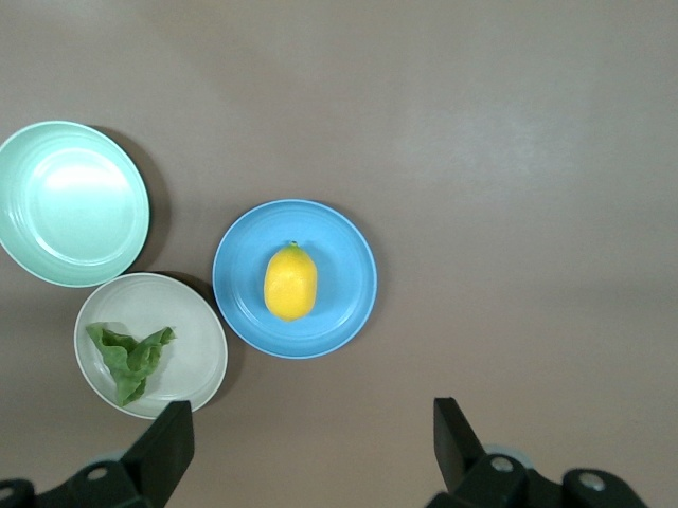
Which is wider in real life, the lemon or the blue plate at (x=335, y=243)?
Answer: the blue plate
Express, in the camera's frame, the shift needed to bring the lemon at (x=290, y=283) to the location of the blue plate at (x=335, y=243): left/right, up/down, forward/back.
Answer: right by 4.9 centimeters, then up by 4.5 centimeters, then forward by 4.5 centimeters
